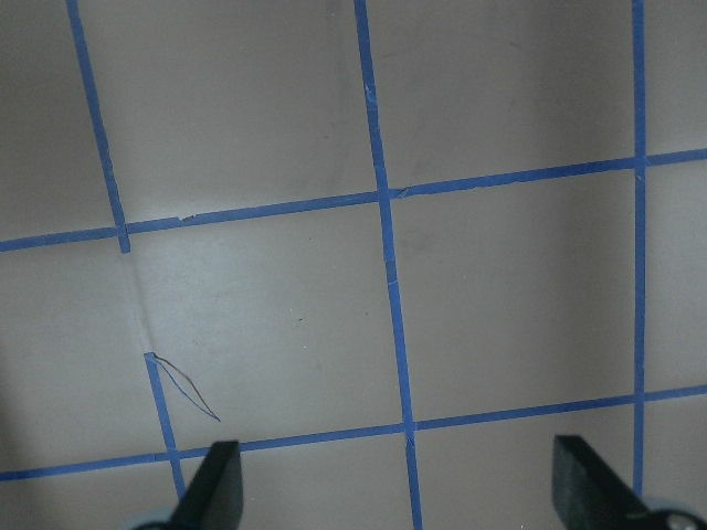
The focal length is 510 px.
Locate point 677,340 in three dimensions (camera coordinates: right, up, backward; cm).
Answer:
(32.4, -7.6, -51.6)

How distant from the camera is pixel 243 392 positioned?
0.521 metres

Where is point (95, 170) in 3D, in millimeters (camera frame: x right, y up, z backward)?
(-237, 86, -466)

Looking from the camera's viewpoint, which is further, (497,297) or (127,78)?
(497,297)

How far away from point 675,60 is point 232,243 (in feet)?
1.419

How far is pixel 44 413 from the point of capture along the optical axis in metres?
0.524

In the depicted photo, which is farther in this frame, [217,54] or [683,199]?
[683,199]

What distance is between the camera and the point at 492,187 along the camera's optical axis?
477 millimetres

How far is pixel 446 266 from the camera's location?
0.494 m

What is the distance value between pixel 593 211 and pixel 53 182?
1.644ft

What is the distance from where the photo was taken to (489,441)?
539mm

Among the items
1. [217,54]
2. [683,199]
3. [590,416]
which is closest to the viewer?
[217,54]

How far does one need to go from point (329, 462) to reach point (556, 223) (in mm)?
333

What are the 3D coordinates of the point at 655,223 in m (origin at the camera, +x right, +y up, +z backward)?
(0.285, 0.039, -0.487)

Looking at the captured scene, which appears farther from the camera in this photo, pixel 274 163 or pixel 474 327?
pixel 474 327

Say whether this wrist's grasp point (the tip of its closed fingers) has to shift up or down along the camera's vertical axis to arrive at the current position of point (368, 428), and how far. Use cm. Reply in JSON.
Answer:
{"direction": "down", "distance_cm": 11.3}

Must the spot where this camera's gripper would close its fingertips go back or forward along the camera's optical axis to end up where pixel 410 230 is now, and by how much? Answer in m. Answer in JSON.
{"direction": "forward", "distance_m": 0.325}

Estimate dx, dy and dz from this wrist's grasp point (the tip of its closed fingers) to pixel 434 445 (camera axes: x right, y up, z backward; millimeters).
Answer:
(71, -132, -379)

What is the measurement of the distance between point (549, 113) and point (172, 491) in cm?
53.6

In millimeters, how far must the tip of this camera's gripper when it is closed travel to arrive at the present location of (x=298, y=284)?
344

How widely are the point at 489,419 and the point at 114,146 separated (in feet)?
1.478

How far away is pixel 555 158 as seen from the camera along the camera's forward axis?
1.547 ft

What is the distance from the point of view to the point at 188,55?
44.5 cm

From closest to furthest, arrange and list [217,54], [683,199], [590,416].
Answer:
[217,54] → [683,199] → [590,416]

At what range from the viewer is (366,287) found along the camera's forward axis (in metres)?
0.497

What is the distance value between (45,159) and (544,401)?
0.534m

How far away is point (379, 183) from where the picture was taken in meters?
0.474
